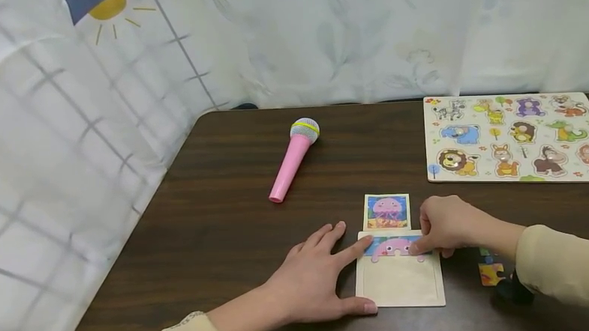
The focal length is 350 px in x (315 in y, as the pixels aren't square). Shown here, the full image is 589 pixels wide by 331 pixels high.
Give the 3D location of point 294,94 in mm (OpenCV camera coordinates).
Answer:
(1, -160, 705)

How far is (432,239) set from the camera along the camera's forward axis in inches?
16.12

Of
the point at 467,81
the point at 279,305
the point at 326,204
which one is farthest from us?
the point at 467,81

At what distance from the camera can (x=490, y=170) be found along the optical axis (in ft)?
1.651

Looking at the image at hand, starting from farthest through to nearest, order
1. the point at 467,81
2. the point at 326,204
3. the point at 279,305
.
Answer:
1. the point at 467,81
2. the point at 326,204
3. the point at 279,305

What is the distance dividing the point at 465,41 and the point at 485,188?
0.960 ft

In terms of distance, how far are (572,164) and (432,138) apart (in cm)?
22.2

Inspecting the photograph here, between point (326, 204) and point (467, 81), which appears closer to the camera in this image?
point (326, 204)

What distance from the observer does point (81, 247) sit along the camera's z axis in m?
0.516

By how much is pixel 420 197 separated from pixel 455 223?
5.64 inches

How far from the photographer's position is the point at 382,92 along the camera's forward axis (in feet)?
2.161

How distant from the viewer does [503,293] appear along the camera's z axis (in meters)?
0.357

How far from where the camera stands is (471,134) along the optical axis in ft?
1.836

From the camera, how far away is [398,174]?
0.547 metres

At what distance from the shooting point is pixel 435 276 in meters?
0.428

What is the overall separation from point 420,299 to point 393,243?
0.087 m

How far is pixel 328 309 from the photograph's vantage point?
1.263ft

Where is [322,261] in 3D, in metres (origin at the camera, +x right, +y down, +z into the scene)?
(0.034, 0.125, 0.420)

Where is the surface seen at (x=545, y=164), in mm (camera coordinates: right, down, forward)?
(390, 1, 481)

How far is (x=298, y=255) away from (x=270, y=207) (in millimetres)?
138

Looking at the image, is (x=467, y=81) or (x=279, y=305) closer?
(x=279, y=305)

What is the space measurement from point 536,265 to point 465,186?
0.226m
